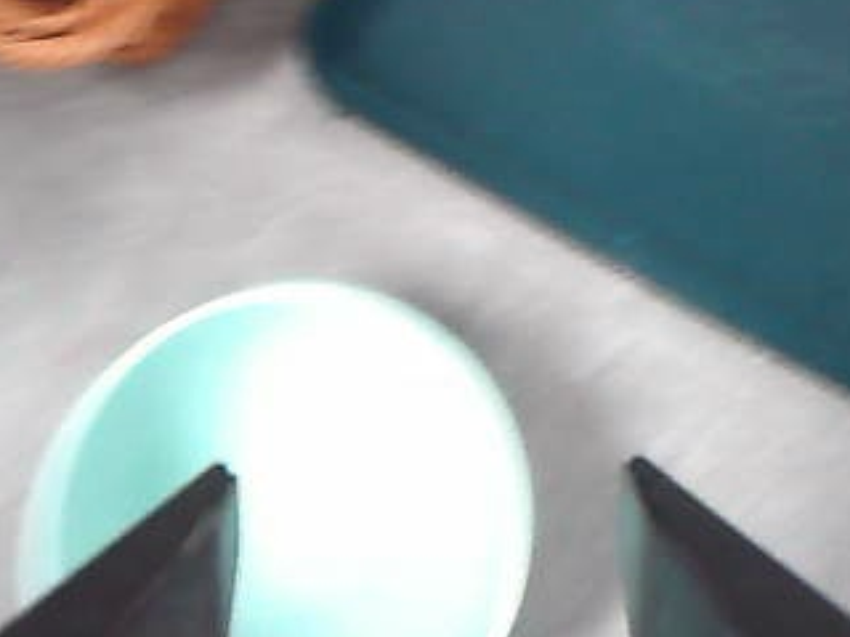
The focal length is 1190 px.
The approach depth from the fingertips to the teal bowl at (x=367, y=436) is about 192 mm.
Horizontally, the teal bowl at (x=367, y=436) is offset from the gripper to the left.
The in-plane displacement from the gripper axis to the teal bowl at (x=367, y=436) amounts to 16 mm to the left and 111 mm down.
